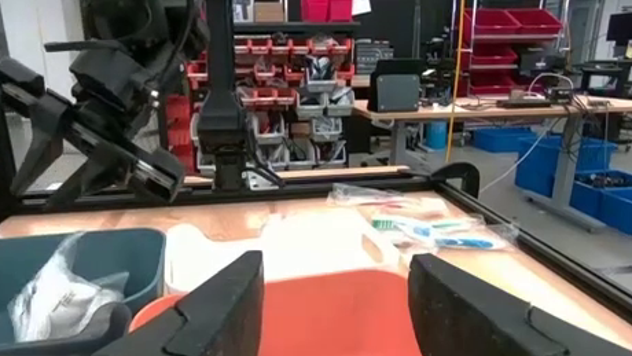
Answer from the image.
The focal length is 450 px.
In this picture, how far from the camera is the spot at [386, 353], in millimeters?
384mm or so.
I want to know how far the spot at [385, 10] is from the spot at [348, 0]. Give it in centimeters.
Around 198.4cm.
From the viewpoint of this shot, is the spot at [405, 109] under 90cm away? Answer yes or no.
no
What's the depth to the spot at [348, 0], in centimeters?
It's 235.4cm away.
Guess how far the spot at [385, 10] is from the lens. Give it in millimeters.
It's 4180mm away.
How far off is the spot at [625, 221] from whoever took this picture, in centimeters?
266.8cm from the camera.
